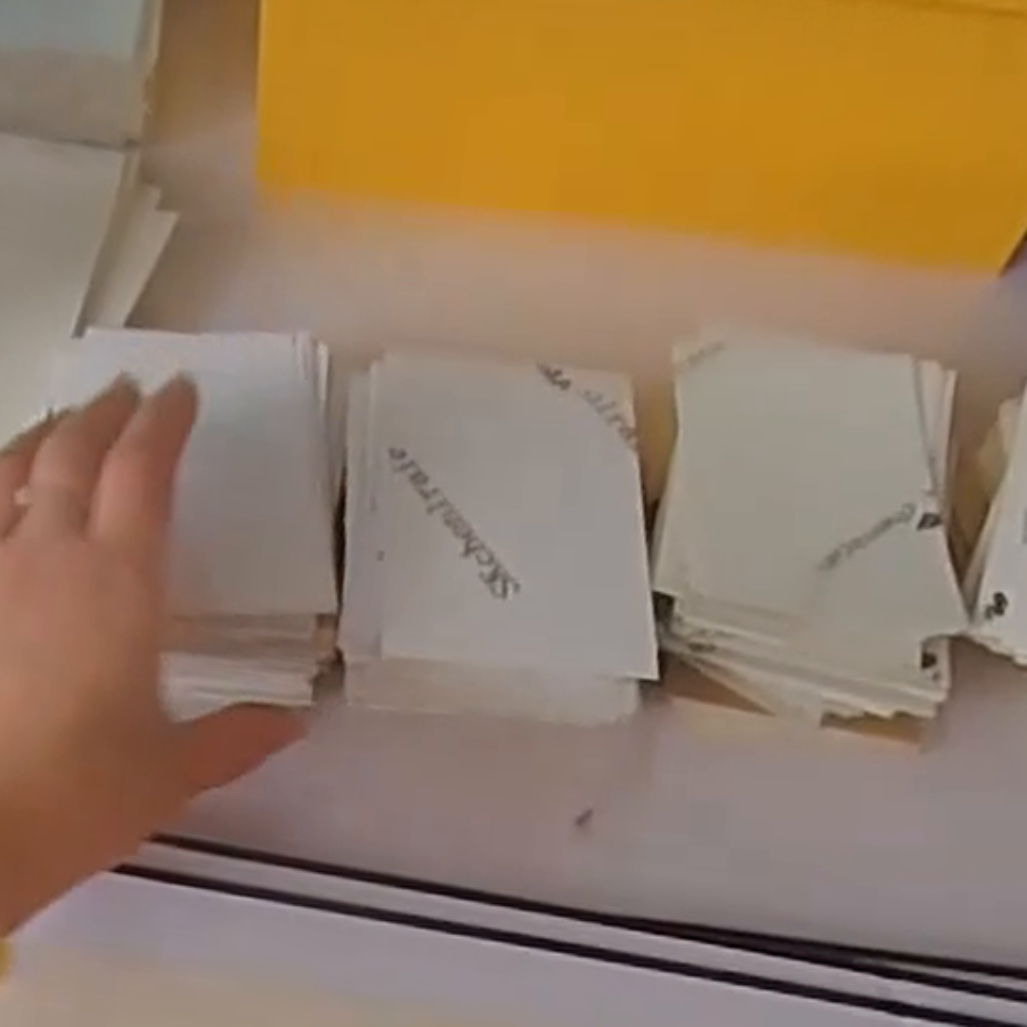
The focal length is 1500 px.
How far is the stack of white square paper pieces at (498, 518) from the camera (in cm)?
47.7
